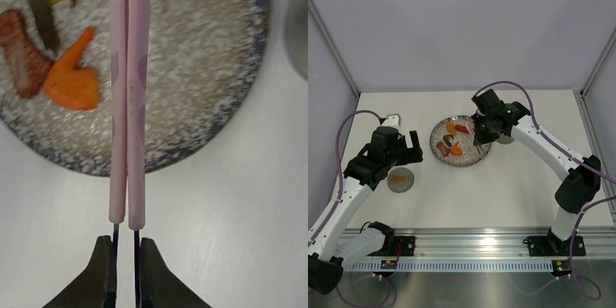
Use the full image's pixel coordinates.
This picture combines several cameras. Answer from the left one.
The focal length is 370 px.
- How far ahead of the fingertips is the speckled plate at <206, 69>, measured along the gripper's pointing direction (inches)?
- Close to 8.2 in.
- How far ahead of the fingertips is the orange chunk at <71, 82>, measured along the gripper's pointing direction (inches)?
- Close to 8.2 in.
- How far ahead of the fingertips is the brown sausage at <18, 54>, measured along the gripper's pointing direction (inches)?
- Close to 9.5 in.
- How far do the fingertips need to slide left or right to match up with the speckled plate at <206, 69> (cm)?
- I'd say 6.6 cm right.
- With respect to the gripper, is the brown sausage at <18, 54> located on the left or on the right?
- The answer is left.
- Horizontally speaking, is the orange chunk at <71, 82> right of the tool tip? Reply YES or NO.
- NO
